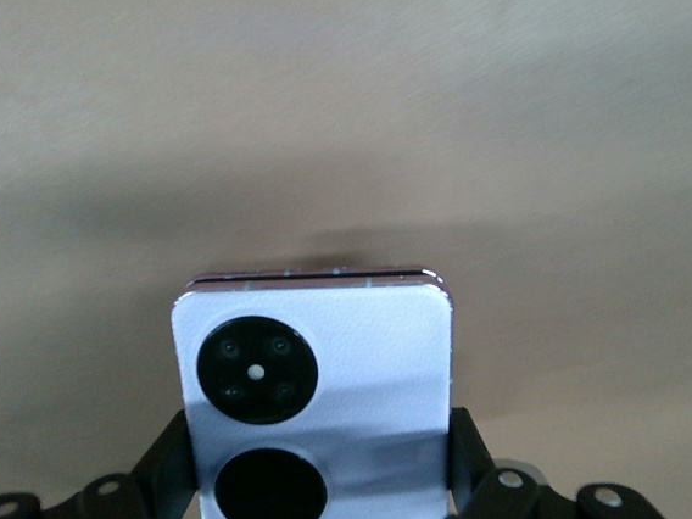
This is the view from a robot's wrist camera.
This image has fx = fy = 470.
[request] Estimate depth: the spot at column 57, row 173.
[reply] I'd say 0.17 m.
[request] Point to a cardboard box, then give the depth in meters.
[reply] This image doesn't seem to have a cardboard box in it.
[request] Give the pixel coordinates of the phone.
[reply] column 314, row 346
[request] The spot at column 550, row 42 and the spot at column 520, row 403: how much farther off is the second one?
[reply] The spot at column 520, row 403 is farther by 0.04 m.
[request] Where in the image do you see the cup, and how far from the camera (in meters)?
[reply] I'd need a view that shows the cup, and this one doesn't.
